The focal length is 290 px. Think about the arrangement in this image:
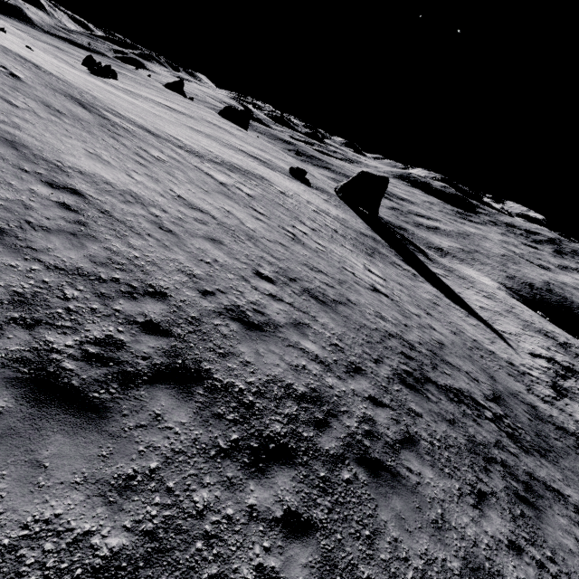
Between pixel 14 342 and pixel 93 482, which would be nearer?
pixel 93 482

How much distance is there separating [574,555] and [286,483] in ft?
29.1

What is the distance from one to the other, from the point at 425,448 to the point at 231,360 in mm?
5595

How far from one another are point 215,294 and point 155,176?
23.1 feet

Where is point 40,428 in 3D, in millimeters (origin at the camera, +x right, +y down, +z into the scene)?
(-3114, 1735, 3617)

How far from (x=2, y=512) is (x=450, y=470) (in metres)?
8.66

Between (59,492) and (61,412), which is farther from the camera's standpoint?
(61,412)

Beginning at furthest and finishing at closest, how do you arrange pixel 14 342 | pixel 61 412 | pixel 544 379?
pixel 544 379
pixel 14 342
pixel 61 412

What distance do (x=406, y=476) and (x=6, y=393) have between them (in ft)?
23.9

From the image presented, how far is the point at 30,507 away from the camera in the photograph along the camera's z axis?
3.09m

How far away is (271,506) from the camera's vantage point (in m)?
4.43

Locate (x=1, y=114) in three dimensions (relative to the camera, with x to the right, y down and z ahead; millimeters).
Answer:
(-8647, -5253, 8688)

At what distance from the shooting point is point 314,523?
458cm

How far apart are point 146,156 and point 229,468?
13.3 meters

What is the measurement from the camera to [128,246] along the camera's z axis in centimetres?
721

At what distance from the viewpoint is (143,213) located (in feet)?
29.0

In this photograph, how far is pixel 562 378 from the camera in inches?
896

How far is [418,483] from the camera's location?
6379 millimetres

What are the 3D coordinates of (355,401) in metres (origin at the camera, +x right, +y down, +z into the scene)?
(1.67, 2.85, 7.38)

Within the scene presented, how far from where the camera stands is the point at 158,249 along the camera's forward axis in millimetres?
7828

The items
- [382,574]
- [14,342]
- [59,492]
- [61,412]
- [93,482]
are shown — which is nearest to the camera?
[59,492]

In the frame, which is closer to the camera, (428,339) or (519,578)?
(519,578)

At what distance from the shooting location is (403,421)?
25.8 ft
